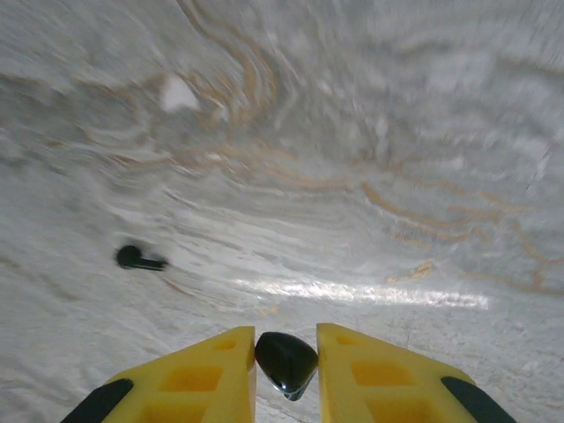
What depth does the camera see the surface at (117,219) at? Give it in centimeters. Around 21.2 cm.
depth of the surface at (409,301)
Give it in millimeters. 171 mm or so.
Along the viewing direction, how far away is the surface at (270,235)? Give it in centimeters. I'd say 18.4 cm.
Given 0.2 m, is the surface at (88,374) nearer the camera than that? no
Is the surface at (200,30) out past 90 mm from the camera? yes
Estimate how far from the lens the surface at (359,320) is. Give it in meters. Approximately 0.181 m.
